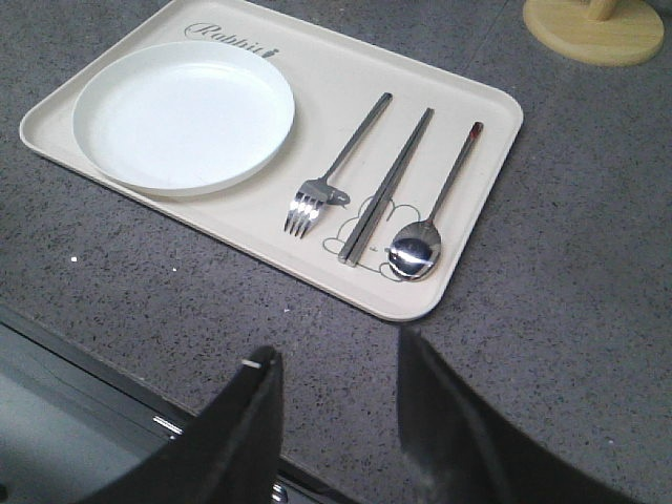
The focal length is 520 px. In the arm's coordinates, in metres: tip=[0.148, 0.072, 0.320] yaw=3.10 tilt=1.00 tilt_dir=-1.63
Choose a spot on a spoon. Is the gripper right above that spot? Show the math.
Spoon: pixel (431, 214)
Where the gripper would land: below the picture
Gap right in the picture ≈ 0.076 m
Gap up in the picture ≈ 0.215 m
Picture right, in the arm's axes = (cos(yaw), sin(yaw)) = (cos(3.10), sin(3.10)) = (-0.999, 0.042)
Picture up, in the arm's axes = (-sin(yaw), cos(yaw)) = (-0.042, -0.999)
Move = gap right × picture right + gap up × picture up = 0.076 × (-0.999, 0.042) + 0.215 × (-0.042, -0.999) = (-0.085, -0.212) m
New position = tip + move = (0.148, 0.072) + (-0.085, -0.212) = (0.063, -0.140) m
Length of the move = √((-0.085)² + (-0.212)²) = 0.228 m
Lined up (within 0.02 m)? 0.228 ≥ 0.02, so no
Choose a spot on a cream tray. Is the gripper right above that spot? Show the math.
Cream tray: pixel (315, 64)
Where the gripper would land: below the picture
Gap right in the picture ≈ -0.017 m
Gap up in the picture ≈ 0.401 m
Picture right, in the arm's axes = (cos(yaw), sin(yaw)) = (cos(3.10), sin(3.10)) = (-0.999, 0.042)
Picture up, in the arm's axes = (-sin(yaw), cos(yaw)) = (-0.042, -0.999)
Move = gap right × picture right + gap up × picture up = -0.017 × (-0.999, 0.042) + 0.401 × (-0.042, -0.999) = (0.000, -0.401) m
New position = tip + move = (0.148, 0.072) + (0.000, -0.401) = (0.148, -0.329) m
Length of the move = √(0.000² + (-0.401)²) = 0.401 m
Lined up (within 0.02 m)? 0.401 ≥ 0.02, so no
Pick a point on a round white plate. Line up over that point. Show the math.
Round white plate: pixel (184, 114)
Where the gripper would land: below the picture
Gap right in the picture ≈ -0.131 m
Gap up in the picture ≈ 0.321 m
Picture right, in the arm's axes = (cos(yaw), sin(yaw)) = (cos(3.10), sin(3.10)) = (-0.999, 0.042)
Picture up, in the arm's axes = (-sin(yaw), cos(yaw)) = (-0.042, -0.999)
Move = gap right × picture right + gap up × picture up = -0.131 × (-0.999, 0.042) + 0.321 × (-0.042, -0.999) = (0.117, -0.326) m
New position = tip + move = (0.148, 0.072) + (0.117, -0.326) = (0.265, -0.254) m
Length of the move = √(0.117² + (-0.326)²) = 0.346 m
Lined up before the move (within 0.02 m)? 0.346 ≥ 0.02, so no
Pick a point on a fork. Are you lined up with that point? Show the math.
Fork: pixel (314, 192)
Where the gripper would land: below the picture
Gap right in the picture ≈ -0.016 m
Gap up in the picture ≈ 0.233 m
Picture right, in the arm's axes = (cos(yaw), sin(yaw)) = (cos(3.10), sin(3.10)) = (-0.999, 0.042)
Picture up, in the arm's axes = (-sin(yaw), cos(yaw)) = (-0.042, -0.999)
Move = gap right × picture right + gap up × picture up = -0.016 × (-0.999, 0.042) + 0.233 × (-0.042, -0.999) = (0.006, -0.233) m
New position = tip + move = (0.148, 0.072) + (0.006, -0.233) = (0.154, -0.161) m
Length of the move = √(0.006² + (-0.233)²) = 0.233 m
Lined up (within 0.02 m)? 0.233 ≥ 0.02, so no
